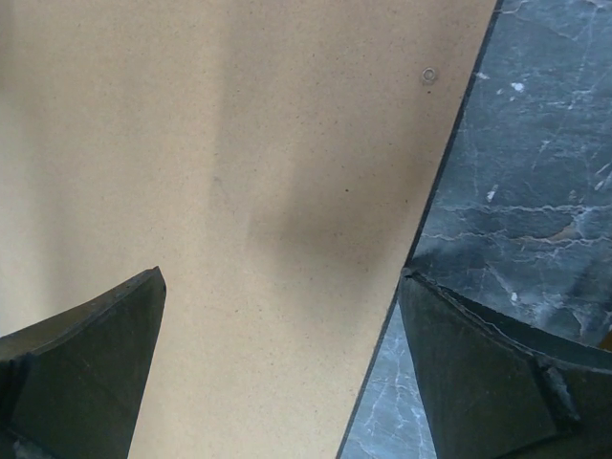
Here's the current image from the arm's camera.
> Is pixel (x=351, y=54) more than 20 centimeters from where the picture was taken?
No
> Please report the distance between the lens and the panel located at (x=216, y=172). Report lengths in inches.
7.2 inches
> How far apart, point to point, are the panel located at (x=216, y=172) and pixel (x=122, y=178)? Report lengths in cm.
6.5 centimeters
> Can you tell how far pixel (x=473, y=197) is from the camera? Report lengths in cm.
13.7 centimeters
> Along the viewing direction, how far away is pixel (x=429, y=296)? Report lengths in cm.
11.9 centimeters
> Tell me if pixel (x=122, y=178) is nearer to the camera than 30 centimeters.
Yes
